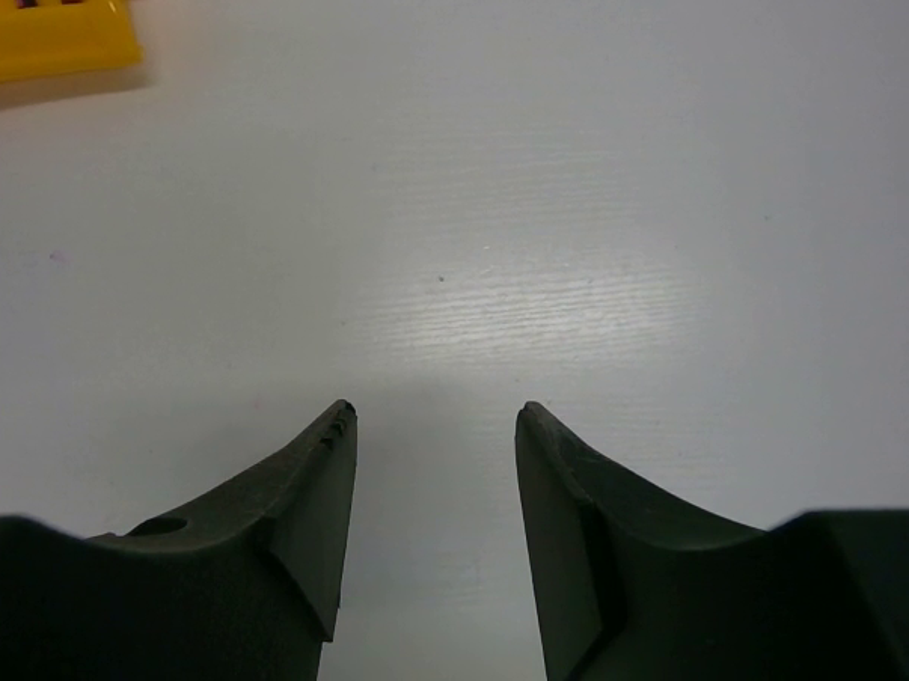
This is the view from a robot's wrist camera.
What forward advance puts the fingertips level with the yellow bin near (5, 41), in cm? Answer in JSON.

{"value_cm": 19.7}

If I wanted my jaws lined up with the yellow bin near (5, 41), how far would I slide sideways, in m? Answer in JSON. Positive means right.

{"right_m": -0.198}

